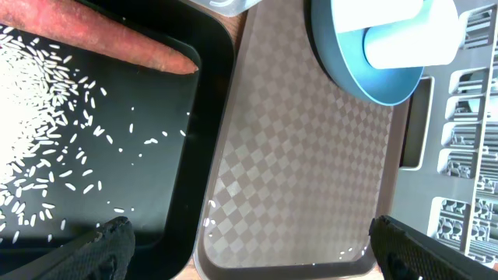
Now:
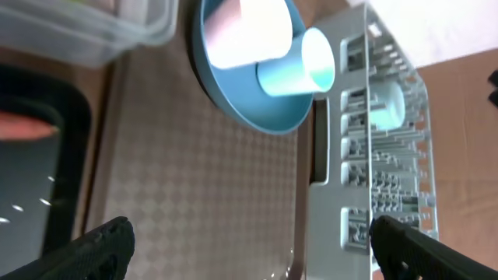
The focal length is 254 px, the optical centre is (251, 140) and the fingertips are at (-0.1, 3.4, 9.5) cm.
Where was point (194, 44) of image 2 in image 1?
[313, 4]
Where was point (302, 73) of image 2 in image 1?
[425, 40]
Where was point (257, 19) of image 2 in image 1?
out of view
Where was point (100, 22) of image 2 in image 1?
out of view
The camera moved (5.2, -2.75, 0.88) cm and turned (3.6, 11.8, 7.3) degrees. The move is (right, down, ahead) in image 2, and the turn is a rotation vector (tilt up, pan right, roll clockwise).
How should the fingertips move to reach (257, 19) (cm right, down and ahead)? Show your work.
In image 1: out of view, so can't triangulate
Depth ≈ 23.4 cm
Right of the camera = (x - centre x) × depth / focal length = (257 - 251) × 23.4 / 254 = 0.6 cm
Down from the camera = (y - centre y) × depth / focal length = (19 - 140) × 23.4 / 254 = -11.1 cm
Offset = (right, down, depth) - fingertips = (0.6, -11.1, 23.4) - (-0.1, 3.4, 9.5) = (0.7, -14.5, 13.9) cm
Between the fingers? no
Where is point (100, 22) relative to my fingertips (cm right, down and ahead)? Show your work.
In image 1: out of view, so can't triangulate
Depth ≈ 13.5 cm
Right of the camera = (x - centre x) × depth / focal length = (100 - 251) × 13.5 / 254 = -8.0 cm
Down from the camera = (y - centre y) × depth / focal length = (22 - 140) × 13.5 / 254 = -6.3 cm
Offset = (right, down, depth) - fingertips = (-8.0, -6.3, 13.5) - (-0.1, 3.4, 9.5) = (-7.9, -9.7, 4.0) cm
Between the fingers? no
